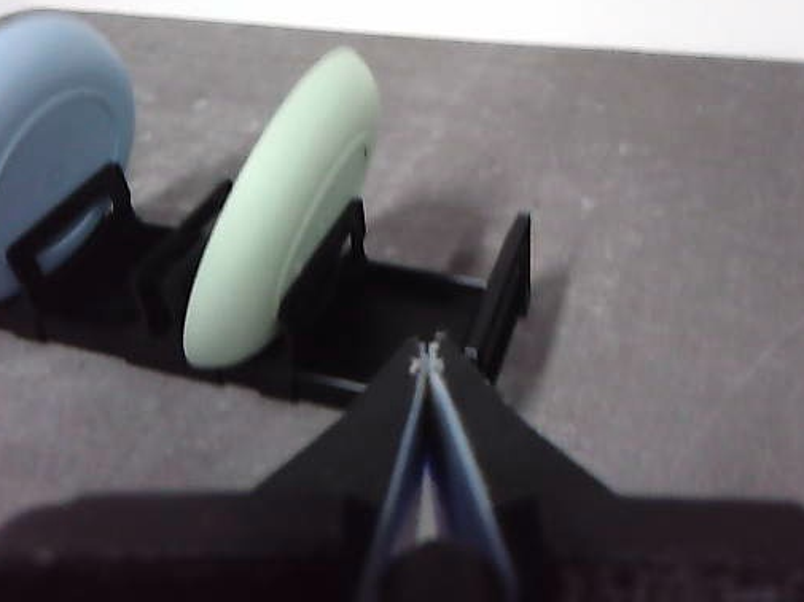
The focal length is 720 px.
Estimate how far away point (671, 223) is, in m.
0.53
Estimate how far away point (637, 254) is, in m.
0.51
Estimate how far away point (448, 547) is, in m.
0.09
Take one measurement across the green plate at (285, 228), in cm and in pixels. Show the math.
Real size: about 17.7 cm
Edge pixels: (189, 362), (369, 70)
Apparent size = sqrt((369 - 189)^2 + (362 - 70)^2) = 343 px
